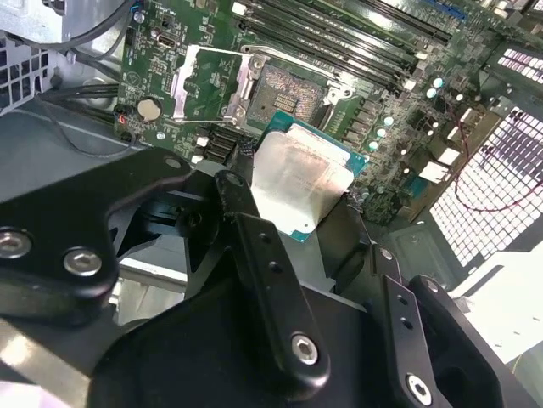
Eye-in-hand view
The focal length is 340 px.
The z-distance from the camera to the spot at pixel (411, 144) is 32 cm.
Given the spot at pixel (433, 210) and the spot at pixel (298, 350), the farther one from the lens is the spot at pixel (433, 210).
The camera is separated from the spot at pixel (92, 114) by 33 cm.
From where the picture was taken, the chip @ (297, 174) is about 14 cm away.
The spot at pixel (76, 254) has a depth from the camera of 6 cm.
